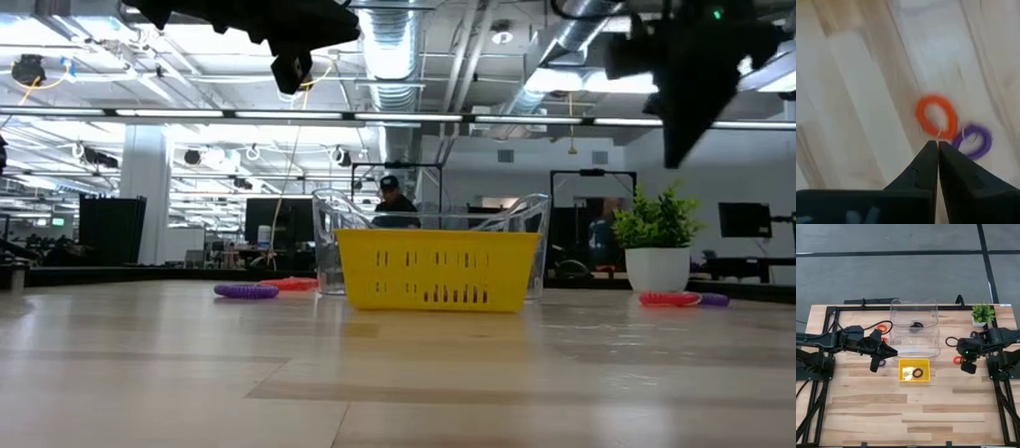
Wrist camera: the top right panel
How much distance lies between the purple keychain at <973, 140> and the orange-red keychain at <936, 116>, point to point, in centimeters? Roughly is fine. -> 5
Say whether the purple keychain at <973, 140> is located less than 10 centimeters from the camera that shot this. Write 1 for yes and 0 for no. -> 0
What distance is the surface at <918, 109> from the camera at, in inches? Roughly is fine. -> 9
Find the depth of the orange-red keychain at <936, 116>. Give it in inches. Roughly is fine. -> 9
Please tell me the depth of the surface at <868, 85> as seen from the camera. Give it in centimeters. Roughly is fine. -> 24
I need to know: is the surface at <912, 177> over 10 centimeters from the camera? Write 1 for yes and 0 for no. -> 0
